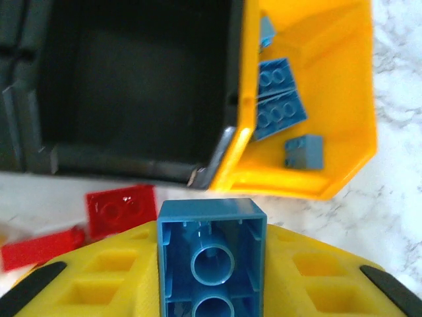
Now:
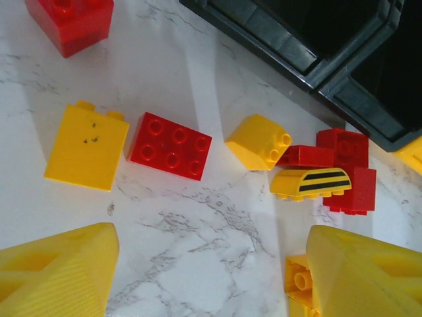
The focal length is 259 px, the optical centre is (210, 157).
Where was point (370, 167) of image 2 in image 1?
hidden
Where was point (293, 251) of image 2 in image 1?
out of view
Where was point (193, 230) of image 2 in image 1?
out of view
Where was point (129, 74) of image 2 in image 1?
out of view
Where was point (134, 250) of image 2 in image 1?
out of view
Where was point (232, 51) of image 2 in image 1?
out of view
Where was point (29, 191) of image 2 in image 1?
out of view
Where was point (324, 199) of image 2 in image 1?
hidden
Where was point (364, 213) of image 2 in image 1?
hidden
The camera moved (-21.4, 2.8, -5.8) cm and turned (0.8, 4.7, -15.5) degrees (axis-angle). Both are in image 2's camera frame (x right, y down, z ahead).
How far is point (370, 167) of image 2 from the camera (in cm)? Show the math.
In image 1: hidden, so can't triangulate
Depth: about 28.3 cm
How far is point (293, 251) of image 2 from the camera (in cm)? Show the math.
In image 1: out of view, so can't triangulate
Depth: about 23.1 cm
